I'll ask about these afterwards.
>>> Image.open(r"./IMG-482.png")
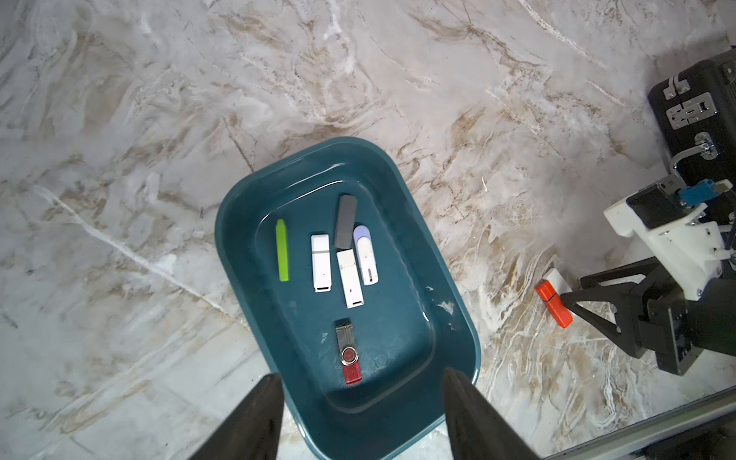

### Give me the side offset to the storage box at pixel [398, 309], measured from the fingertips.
3.7 cm to the right

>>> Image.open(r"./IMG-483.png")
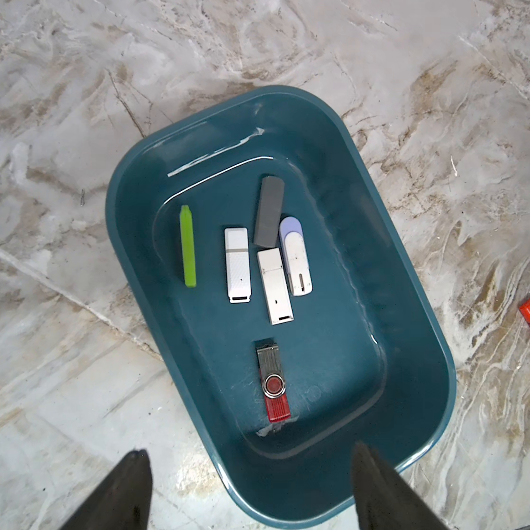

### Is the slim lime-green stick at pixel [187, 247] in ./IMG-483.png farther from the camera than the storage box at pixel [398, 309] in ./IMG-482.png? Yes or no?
no

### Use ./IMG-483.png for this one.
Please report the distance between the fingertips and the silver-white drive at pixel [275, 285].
about 16.5 cm

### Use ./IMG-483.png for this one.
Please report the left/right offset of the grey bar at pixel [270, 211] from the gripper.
1.4 cm to the right

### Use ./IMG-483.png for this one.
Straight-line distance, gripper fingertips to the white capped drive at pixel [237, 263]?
about 16.6 cm

